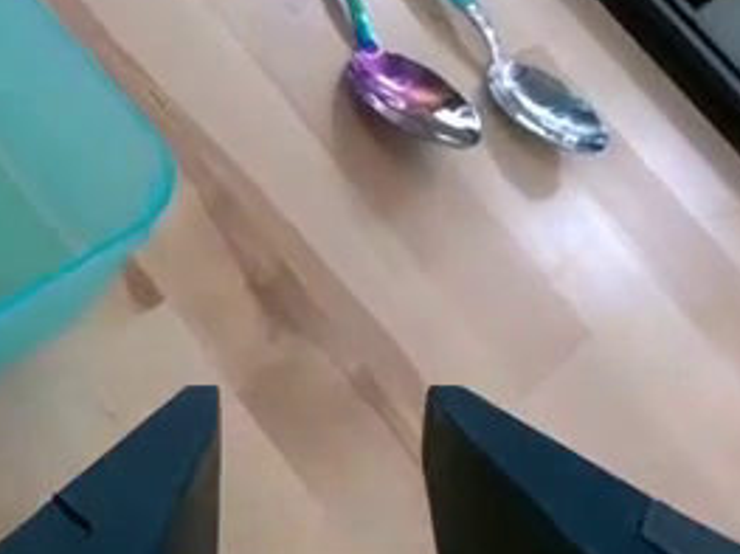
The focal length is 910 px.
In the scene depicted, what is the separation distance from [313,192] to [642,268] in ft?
0.454

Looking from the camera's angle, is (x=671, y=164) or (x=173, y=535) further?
(x=671, y=164)

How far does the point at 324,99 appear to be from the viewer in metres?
0.351

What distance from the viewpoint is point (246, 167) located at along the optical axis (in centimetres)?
32.2

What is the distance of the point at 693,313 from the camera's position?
377mm

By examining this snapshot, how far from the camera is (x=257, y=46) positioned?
35.0 centimetres

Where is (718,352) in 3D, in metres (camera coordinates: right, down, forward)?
(0.133, 0.029, 0.372)

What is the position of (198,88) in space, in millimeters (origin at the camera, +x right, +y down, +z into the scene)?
(-63, -69, 329)

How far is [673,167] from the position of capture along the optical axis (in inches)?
16.25

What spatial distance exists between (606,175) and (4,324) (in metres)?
0.266

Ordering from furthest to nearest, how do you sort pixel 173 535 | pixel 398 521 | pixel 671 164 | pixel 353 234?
pixel 671 164 → pixel 353 234 → pixel 398 521 → pixel 173 535

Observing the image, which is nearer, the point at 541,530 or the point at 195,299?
the point at 541,530

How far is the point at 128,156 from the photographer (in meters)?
0.240

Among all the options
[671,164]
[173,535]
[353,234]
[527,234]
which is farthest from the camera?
[671,164]

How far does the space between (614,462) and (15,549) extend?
0.290m

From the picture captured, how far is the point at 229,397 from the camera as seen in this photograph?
280mm

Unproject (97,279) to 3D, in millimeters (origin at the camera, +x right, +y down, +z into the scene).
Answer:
(-74, 1, 240)

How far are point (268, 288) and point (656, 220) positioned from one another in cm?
17.7

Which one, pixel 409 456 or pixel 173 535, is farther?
pixel 409 456

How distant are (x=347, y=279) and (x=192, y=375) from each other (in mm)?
68

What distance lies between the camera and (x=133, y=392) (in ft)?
0.879

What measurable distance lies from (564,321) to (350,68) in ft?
0.411

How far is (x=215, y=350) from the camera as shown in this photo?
285 mm
